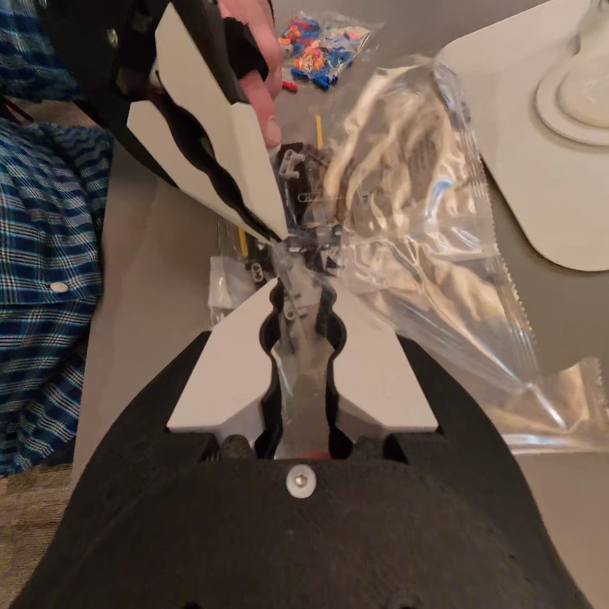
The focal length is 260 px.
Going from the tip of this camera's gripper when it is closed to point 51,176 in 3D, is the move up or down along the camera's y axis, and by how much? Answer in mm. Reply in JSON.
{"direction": "up", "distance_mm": 113}

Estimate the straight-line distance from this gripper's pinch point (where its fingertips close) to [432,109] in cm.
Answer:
16.5

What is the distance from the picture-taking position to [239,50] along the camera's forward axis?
118 millimetres

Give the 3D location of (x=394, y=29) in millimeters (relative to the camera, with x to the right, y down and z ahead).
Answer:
(88, -269, 250)

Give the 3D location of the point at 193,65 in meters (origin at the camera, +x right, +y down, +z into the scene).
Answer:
(-0.047, -0.103, 0.109)

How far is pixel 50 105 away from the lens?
5.930 feet

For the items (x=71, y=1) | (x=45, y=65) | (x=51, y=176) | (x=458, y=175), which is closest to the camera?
(x=71, y=1)

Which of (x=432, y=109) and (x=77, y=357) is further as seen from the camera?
(x=77, y=357)

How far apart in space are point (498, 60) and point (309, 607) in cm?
33.2

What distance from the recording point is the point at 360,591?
0.038 meters

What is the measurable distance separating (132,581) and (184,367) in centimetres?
4.8

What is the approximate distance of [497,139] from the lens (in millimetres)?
187

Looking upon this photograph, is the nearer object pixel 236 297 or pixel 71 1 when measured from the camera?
pixel 71 1

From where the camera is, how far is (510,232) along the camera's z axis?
0.169 metres

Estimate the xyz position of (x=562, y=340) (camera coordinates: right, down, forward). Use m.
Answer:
(0.146, 0.020, 0.145)

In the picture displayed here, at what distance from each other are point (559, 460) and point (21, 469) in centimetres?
40.7

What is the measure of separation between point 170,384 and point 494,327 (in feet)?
0.556

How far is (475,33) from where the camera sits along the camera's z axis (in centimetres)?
21.9

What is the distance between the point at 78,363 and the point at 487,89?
43.5 cm

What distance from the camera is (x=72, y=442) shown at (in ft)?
0.852

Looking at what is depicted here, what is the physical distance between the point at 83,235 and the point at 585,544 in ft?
1.316

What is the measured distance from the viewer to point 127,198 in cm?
27.6

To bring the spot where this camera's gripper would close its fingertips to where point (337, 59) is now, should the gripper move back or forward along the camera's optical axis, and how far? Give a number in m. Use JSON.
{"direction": "forward", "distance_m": 0.100}

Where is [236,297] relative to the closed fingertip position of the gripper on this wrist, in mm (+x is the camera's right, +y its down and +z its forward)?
(-55, 9, 50)

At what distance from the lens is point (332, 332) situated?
10.5 centimetres

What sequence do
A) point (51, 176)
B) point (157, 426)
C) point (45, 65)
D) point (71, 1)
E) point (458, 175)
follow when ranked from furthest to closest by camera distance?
point (51, 176), point (45, 65), point (458, 175), point (71, 1), point (157, 426)

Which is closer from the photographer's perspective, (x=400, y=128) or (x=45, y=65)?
(x=400, y=128)
